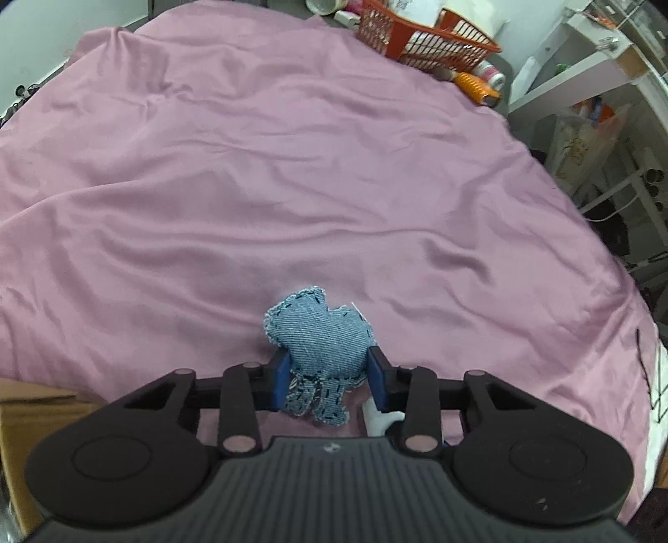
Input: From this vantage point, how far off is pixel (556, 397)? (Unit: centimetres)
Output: approx. 19.4 cm
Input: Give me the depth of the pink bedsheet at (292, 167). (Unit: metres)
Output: approx. 0.209 m
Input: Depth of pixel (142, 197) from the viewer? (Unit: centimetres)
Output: approx. 17.5 cm
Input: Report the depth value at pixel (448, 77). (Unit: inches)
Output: approx. 13.7 in
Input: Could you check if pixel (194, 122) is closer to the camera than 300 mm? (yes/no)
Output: yes
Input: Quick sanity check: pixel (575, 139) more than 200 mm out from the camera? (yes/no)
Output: yes
